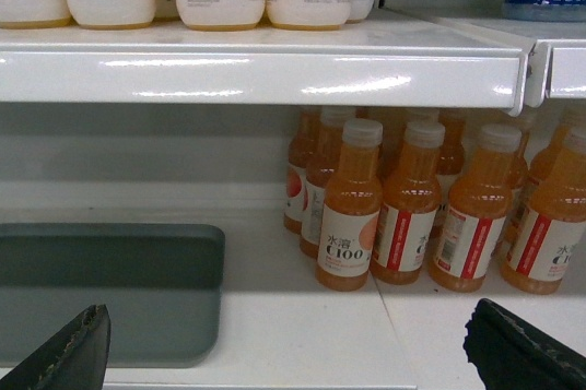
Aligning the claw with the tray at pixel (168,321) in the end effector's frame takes 9 centimetres left and 25 centimetres down.
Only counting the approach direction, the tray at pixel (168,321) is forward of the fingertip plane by 26 centimetres.
